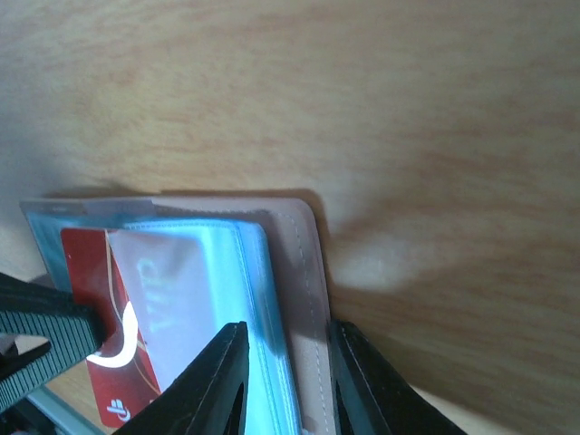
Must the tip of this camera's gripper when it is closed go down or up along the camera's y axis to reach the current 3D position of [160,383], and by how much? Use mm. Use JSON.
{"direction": "down", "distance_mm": 30}

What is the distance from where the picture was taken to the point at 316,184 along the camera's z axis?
8.2cm

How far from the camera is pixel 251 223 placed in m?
0.09

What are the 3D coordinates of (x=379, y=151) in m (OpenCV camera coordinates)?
(0.018, -0.013, 0.071)

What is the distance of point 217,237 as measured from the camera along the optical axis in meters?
0.10

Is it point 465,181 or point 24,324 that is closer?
point 465,181

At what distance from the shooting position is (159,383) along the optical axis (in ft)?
0.44

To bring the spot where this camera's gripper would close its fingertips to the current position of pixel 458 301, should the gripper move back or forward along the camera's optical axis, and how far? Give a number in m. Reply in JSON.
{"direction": "back", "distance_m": 0.022}

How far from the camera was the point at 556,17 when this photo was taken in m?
0.05

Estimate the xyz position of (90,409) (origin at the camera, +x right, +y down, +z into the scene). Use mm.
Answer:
(-142, 140, 254)

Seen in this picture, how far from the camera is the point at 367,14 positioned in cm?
6.3

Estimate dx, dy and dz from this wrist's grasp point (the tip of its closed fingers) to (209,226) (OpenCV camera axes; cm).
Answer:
(-2.2, -3.1, 0.3)

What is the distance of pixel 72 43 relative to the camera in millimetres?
112

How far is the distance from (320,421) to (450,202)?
0.08 meters

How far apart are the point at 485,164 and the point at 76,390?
0.30 meters

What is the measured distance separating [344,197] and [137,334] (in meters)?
0.10

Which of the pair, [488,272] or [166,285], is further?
[166,285]

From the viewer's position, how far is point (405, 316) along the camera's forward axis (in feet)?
0.27

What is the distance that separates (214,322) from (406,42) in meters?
0.09

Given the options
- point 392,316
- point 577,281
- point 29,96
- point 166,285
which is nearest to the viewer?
point 577,281

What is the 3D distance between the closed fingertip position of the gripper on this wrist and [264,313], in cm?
1.0

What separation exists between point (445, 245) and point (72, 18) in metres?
0.12

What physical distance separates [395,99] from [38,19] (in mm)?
123

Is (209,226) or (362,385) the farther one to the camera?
(209,226)

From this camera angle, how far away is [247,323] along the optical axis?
101 millimetres

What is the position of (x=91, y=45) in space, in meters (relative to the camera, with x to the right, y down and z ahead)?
(-0.060, -0.052, 0.108)

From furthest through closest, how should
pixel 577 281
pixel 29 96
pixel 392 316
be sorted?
pixel 29 96 > pixel 392 316 > pixel 577 281
